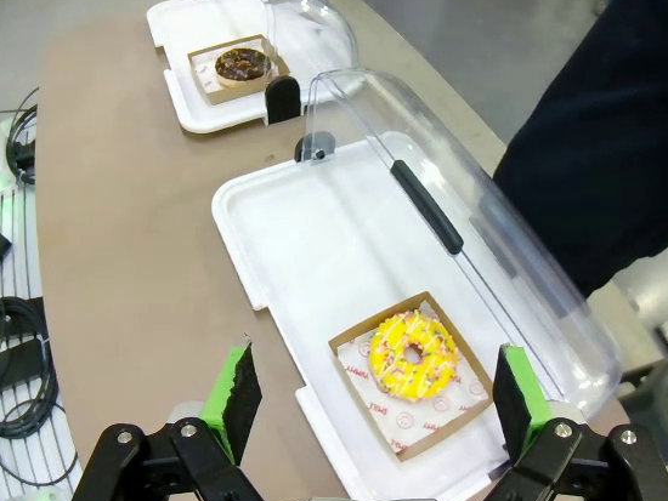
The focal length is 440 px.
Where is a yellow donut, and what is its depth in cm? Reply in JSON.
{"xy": [422, 380], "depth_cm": 42.6}
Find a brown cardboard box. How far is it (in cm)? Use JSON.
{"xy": [424, 303], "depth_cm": 48.1}
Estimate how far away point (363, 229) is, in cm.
55.0
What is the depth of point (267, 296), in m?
0.464
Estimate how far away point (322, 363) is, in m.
0.450
